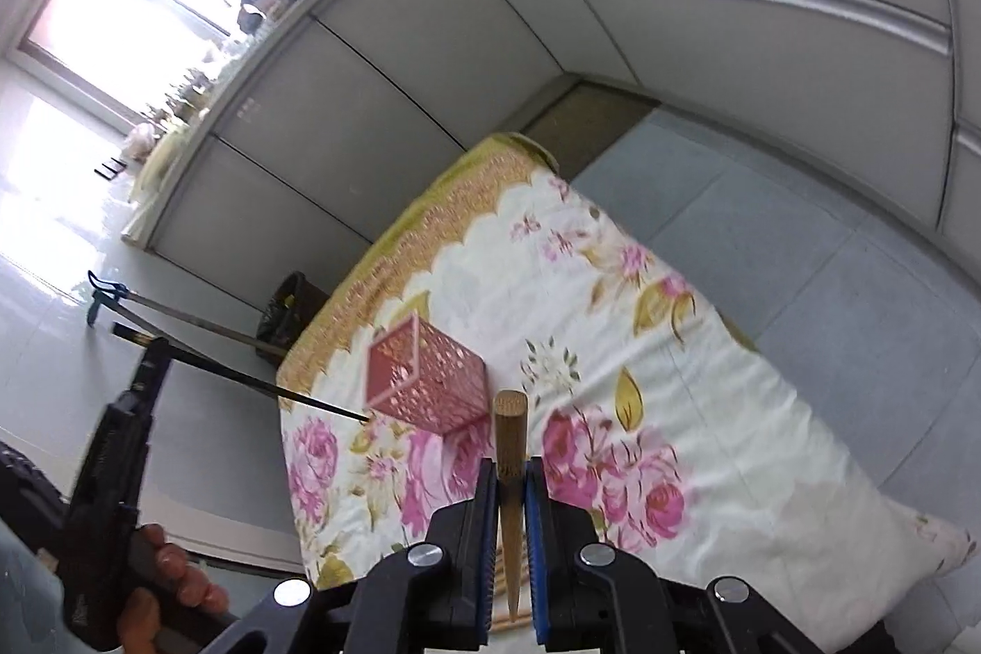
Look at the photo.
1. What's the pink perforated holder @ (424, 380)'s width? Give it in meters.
Approx. 0.127 m
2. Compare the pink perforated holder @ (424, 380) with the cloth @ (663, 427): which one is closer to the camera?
The cloth
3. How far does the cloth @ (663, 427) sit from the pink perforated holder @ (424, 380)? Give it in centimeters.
Approx. 19.6 cm
